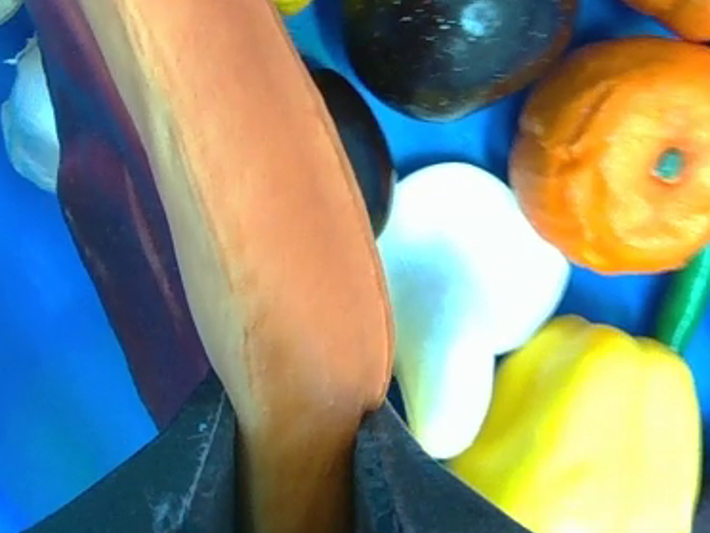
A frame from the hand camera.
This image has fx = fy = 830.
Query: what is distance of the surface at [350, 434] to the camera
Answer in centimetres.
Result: approximately 11.7 centimetres
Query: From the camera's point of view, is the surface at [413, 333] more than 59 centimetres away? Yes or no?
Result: no
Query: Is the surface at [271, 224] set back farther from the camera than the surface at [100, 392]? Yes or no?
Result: no
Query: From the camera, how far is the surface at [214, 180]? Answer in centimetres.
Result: approximately 11.1 centimetres
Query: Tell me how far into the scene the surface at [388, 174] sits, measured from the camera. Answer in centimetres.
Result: approximately 23.3 centimetres
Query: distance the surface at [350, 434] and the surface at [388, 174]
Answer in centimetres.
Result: approximately 12.6 centimetres
